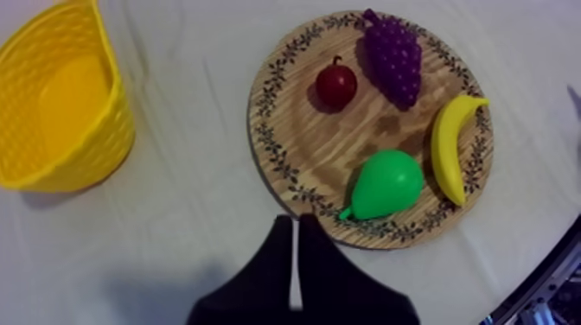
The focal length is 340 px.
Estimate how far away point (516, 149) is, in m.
0.406
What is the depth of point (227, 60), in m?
0.444
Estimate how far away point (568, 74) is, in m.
0.453
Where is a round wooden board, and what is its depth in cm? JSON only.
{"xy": [313, 144], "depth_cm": 40.8}
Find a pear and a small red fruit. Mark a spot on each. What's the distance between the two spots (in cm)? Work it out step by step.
Pear: at (390, 181), depth ≈ 33.5 cm
Small red fruit: at (335, 78), depth ≈ 38.2 cm
Gap in the image plane ≈ 12.9 cm
Depth gap = 38.2 - 33.5 = 4.7 cm
Straight-line distance = √(gap in the image plane² + depth gap²) = √(12.9² + 4.7²) = 13.7 cm
